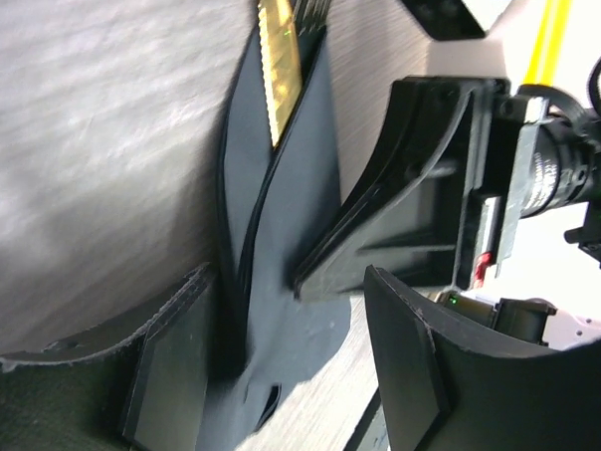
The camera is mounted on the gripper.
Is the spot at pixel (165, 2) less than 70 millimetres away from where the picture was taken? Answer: No.
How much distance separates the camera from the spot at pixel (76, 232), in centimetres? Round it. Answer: About 11 centimetres.
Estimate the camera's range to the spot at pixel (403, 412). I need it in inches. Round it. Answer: About 4 inches.
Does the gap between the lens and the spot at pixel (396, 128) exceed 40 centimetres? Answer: No.
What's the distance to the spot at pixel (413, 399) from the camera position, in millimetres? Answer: About 90 millimetres.
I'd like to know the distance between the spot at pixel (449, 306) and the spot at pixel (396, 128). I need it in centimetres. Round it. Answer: About 42 centimetres.
